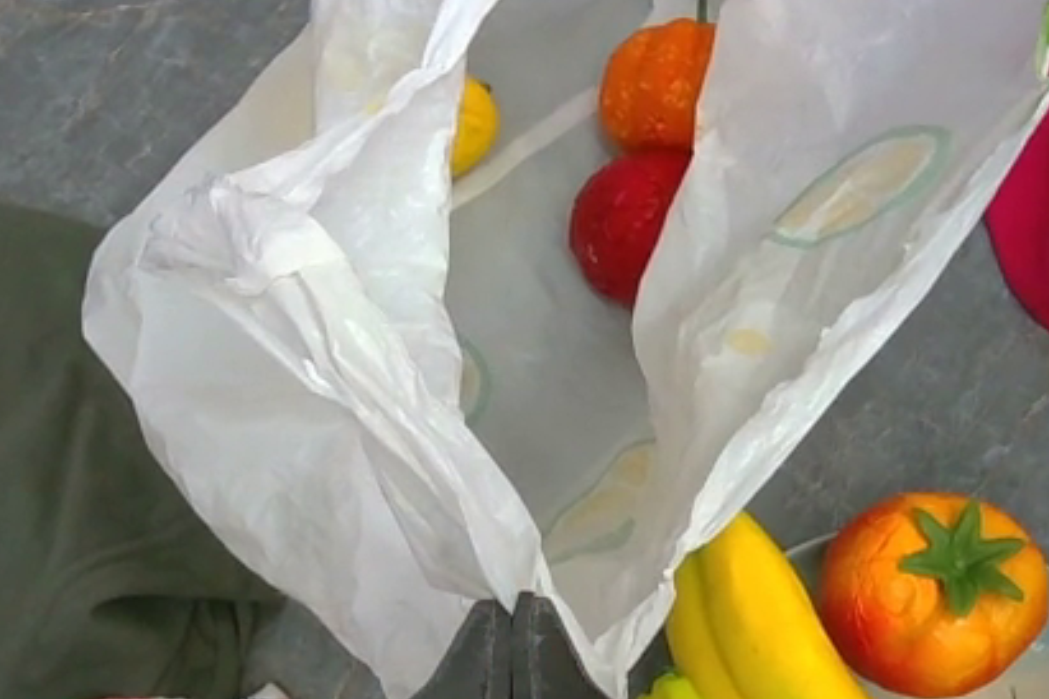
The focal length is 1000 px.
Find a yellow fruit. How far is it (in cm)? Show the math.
Location: (478, 146)
Edge pixels: (470, 166), (483, 86)
Apparent size = sqrt((483 - 470)^2 + (166 - 86)^2) = 81 px
True size ≈ 3.5 cm
Distance = focal length * true size / apparent size = 1000 * 3.5 / 81 = 43.2 cm
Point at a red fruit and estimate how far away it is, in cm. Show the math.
Location: (621, 210)
Edge pixels: (592, 283), (643, 152)
Apparent size = sqrt((643 - 592)^2 + (283 - 152)^2) = 141 px
True size ≈ 5.8 cm
Distance = focal length * true size / apparent size = 1000 * 5.8 / 141 = 41.1 cm
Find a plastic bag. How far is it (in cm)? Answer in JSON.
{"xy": [366, 353], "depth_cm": 16.0}
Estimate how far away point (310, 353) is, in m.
0.165
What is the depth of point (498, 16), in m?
0.491
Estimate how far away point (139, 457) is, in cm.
39.4
